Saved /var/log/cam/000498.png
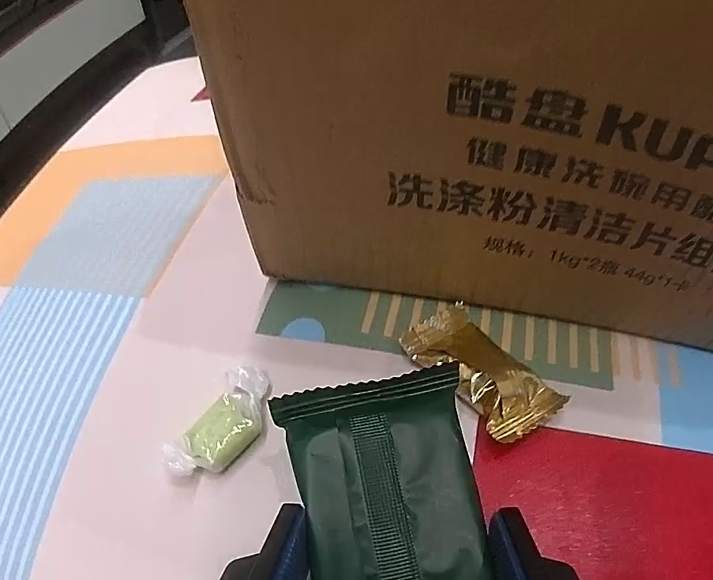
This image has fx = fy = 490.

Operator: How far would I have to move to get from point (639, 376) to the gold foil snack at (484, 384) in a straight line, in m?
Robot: 0.065
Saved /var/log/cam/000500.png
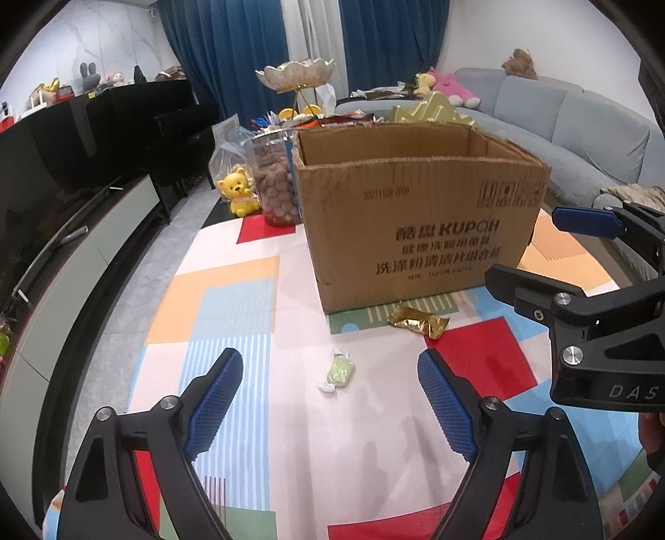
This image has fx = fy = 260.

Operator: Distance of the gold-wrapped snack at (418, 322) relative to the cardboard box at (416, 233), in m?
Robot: 0.085
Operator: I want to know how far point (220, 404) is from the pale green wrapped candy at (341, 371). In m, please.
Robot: 0.131
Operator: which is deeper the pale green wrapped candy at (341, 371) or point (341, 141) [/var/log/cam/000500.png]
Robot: point (341, 141)
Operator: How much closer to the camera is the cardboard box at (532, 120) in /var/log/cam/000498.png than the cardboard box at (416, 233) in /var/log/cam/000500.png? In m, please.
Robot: 0.082
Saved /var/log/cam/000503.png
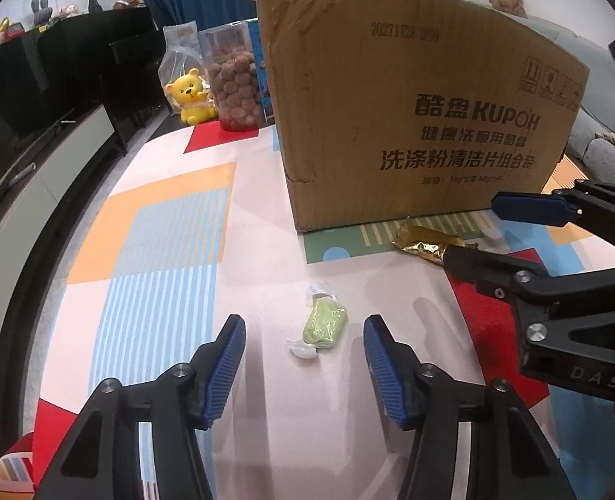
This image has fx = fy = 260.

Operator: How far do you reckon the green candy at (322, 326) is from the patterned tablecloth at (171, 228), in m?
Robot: 0.151
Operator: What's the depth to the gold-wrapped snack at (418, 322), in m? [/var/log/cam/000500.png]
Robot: 0.228
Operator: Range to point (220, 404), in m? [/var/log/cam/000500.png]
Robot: 0.085
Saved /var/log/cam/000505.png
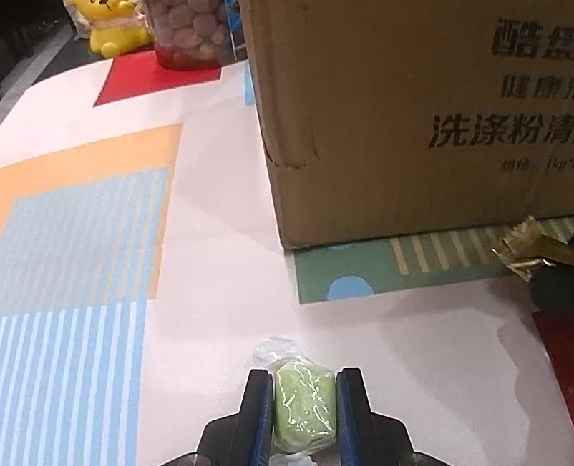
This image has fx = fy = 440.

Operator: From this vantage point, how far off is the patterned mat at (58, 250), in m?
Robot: 0.194
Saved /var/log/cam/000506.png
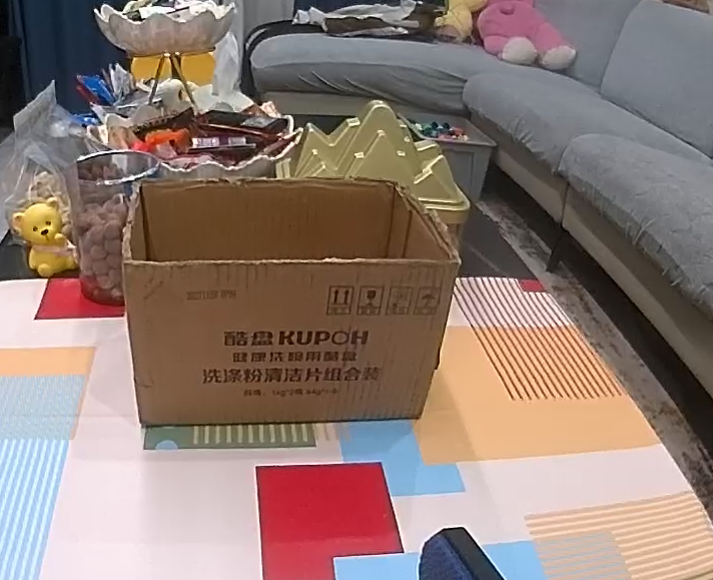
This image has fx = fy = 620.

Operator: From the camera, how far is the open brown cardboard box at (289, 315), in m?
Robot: 0.424
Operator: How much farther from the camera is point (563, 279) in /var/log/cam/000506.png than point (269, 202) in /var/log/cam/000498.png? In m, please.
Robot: 1.514
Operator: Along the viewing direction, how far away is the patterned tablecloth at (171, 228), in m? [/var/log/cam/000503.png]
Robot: 0.198
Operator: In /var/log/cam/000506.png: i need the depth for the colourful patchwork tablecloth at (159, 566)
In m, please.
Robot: 0.351
